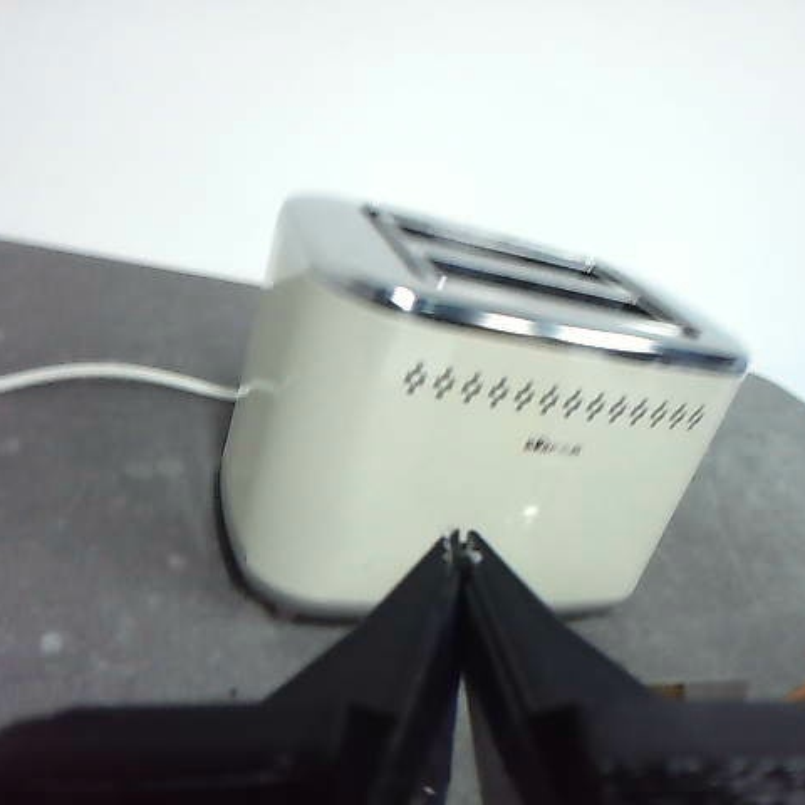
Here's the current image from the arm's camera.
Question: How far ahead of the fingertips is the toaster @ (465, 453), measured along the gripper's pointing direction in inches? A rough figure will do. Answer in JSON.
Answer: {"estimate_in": 8}

